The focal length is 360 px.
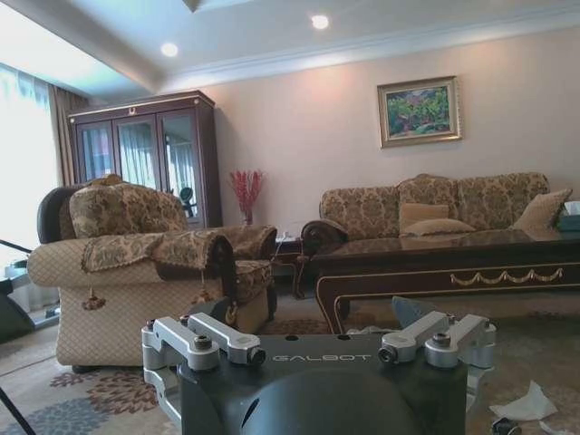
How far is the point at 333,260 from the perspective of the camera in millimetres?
1632

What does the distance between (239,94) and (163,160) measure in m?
1.102

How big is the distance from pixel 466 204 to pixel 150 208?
264.8cm

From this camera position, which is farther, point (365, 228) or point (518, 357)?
point (365, 228)

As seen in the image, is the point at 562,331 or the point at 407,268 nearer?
the point at 407,268

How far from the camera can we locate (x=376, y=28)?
3.476 meters

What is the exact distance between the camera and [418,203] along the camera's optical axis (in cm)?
329.4

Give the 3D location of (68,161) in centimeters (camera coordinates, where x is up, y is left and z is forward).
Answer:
(64.4, 238.9, 380.0)

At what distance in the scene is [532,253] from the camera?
149.7 centimetres

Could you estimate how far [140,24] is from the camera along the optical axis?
10.104 ft

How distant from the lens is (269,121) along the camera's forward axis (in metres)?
3.850

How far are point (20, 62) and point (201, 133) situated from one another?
1.696m

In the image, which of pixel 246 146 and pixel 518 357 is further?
pixel 246 146

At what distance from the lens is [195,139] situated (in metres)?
3.575

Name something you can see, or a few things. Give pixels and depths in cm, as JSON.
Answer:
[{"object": "table", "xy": [444, 265], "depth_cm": 156.6}]

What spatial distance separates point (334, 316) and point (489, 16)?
3.435 metres

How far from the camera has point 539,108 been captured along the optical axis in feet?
11.112

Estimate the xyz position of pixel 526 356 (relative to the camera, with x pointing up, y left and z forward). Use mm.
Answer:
(-588, -1026, 1544)
